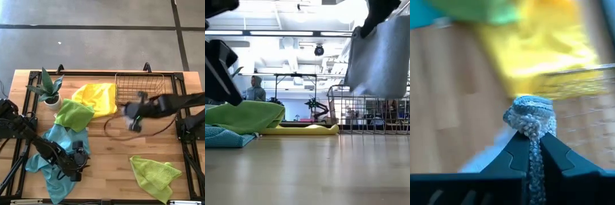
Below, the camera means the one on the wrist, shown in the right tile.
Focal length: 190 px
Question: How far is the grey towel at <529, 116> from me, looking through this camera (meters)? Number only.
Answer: 0.095

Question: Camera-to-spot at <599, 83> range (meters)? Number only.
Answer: 0.417

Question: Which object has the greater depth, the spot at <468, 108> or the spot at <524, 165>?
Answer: spot at <468, 108>

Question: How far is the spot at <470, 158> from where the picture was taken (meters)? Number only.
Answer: 0.306

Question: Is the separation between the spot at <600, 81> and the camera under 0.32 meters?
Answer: Nope.

